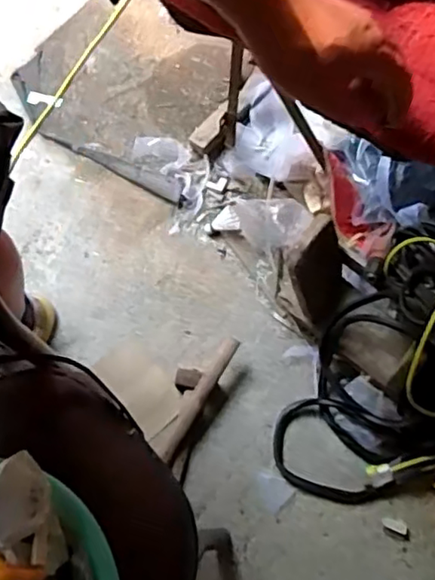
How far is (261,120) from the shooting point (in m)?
1.40

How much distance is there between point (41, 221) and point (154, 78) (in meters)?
0.48

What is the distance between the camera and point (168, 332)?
1308mm

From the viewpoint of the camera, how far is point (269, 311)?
52.38 inches

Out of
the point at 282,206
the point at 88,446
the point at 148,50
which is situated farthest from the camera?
the point at 148,50

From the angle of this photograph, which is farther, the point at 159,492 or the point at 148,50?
the point at 148,50

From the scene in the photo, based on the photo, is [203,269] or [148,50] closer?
[203,269]

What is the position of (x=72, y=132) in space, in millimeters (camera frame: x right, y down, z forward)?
(-362, -396, 1431)

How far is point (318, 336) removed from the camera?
1.27 meters

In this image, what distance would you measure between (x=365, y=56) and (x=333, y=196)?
0.89 metres

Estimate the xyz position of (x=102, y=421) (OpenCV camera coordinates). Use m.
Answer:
(-0.151, 0.161, 0.819)

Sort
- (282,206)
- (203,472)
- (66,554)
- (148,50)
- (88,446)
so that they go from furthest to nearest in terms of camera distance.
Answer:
(148,50), (282,206), (203,472), (88,446), (66,554)

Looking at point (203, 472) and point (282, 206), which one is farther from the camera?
point (282, 206)

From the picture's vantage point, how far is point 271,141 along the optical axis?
139.4 centimetres

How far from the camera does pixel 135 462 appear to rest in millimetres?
809

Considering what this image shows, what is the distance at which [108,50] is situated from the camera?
1.50 meters

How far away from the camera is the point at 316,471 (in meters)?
1.24

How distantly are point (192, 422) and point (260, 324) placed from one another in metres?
0.24

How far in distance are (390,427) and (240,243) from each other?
0.47m

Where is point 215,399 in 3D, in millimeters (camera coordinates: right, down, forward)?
(-7, 204, 1265)

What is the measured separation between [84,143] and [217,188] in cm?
35.1

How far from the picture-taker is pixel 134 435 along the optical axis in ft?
2.71

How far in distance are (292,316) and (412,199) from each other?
35.1 cm
